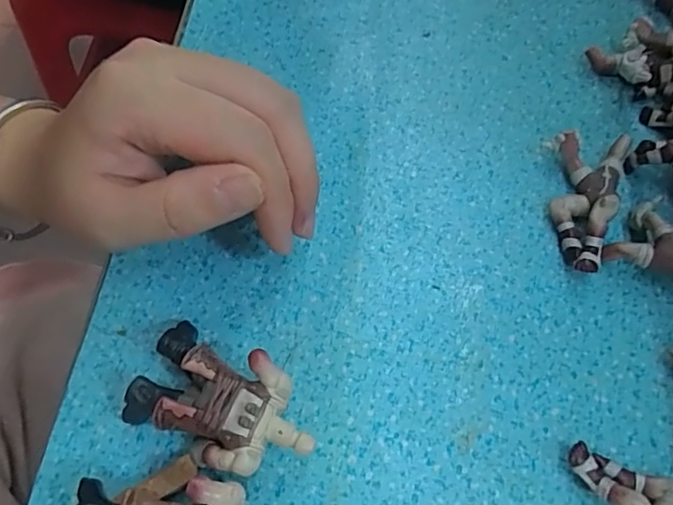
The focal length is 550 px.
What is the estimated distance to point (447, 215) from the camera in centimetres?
22.8

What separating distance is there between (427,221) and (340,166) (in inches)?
1.76

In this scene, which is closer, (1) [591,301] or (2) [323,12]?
(1) [591,301]

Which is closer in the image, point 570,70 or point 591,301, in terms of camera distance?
point 591,301

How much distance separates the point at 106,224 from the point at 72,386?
62 mm

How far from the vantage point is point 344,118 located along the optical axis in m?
0.251

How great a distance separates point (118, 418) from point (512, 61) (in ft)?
0.759

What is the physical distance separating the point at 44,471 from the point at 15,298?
230mm

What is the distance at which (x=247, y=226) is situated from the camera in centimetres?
22.5

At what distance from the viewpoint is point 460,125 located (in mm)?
249

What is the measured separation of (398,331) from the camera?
0.205 m

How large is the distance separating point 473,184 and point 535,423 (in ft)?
0.326

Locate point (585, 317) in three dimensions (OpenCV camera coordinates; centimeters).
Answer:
(9.3, 2.4, 20.7)

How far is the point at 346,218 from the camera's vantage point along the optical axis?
8.95 inches

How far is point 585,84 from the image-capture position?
260 mm

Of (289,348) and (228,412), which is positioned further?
(289,348)

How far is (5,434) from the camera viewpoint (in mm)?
296

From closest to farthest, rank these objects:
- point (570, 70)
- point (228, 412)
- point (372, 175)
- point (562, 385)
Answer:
1. point (228, 412)
2. point (562, 385)
3. point (372, 175)
4. point (570, 70)

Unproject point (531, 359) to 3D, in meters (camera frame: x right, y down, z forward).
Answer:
(0.070, 0.039, 0.199)

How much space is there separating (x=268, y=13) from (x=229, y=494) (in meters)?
0.223

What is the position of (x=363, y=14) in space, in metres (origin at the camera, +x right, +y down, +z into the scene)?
(0.013, -0.119, 0.280)

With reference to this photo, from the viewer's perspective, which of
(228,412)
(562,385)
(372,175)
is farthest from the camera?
(372,175)

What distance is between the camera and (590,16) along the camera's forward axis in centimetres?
28.2
